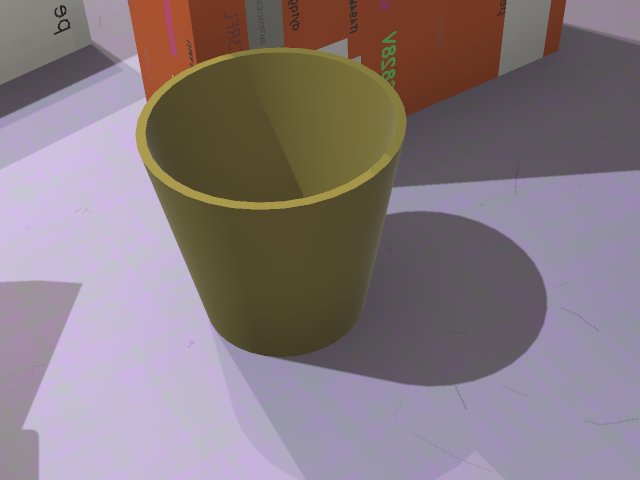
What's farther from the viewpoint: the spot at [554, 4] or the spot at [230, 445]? the spot at [554, 4]
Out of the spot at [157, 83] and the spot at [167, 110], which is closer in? the spot at [167, 110]
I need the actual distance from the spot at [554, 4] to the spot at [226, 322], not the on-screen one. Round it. ~9 inches
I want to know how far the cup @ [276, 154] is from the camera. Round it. ~13 inches
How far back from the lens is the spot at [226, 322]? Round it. ~12 inches
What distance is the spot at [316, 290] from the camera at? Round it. ~12 inches
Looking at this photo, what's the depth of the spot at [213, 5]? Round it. ~13 inches
